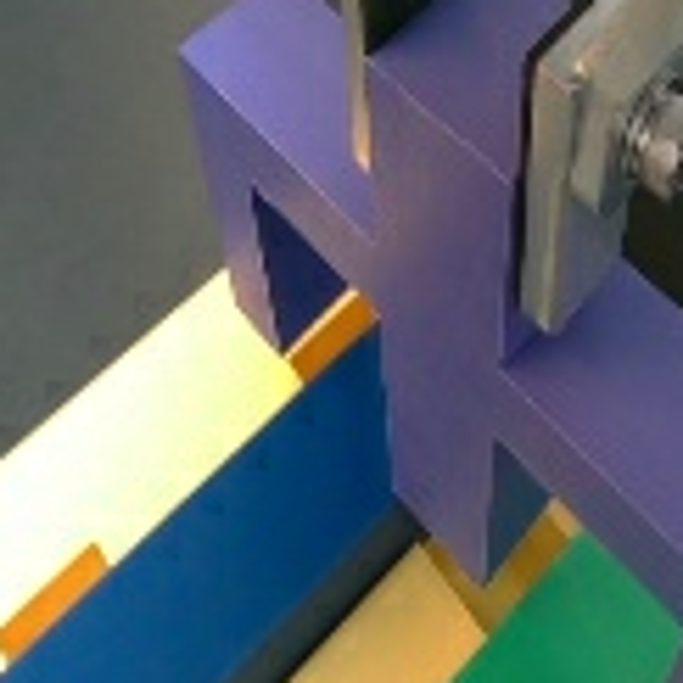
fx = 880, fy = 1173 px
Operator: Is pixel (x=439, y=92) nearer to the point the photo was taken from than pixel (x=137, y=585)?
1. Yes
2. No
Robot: 1. Yes
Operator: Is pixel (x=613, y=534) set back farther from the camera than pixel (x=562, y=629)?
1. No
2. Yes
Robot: 1. No
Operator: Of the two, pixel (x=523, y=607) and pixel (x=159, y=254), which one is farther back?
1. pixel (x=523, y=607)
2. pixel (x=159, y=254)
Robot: 2. pixel (x=159, y=254)
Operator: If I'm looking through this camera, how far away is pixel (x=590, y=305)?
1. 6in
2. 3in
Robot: 1. 6in
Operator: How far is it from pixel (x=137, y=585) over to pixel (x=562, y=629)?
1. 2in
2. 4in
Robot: 2. 4in
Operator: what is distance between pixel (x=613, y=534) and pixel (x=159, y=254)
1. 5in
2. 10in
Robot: 2. 10in
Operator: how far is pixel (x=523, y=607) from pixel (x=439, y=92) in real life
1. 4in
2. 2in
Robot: 1. 4in
